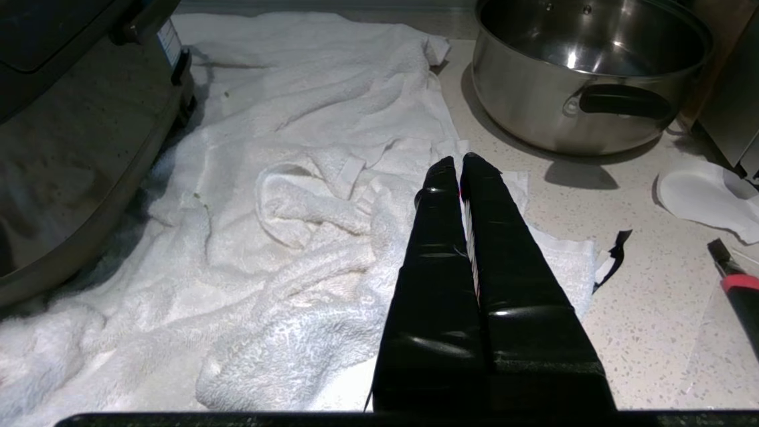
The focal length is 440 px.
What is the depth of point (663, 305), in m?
0.333
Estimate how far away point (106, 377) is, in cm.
27.5
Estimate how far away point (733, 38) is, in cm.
41.1
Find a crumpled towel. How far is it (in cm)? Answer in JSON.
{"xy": [301, 199], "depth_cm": 37.6}
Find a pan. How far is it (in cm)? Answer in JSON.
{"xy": [589, 59], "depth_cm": 53.0}
